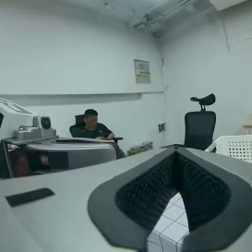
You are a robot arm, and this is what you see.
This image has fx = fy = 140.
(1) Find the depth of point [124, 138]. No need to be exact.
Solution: 302cm.
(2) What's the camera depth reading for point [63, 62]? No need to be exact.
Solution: 219cm.
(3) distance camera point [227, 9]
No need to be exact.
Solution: 159cm.
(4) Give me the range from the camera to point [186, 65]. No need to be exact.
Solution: 280cm.
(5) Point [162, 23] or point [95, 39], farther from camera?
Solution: Point [162, 23].
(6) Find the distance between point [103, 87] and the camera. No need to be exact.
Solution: 264cm.
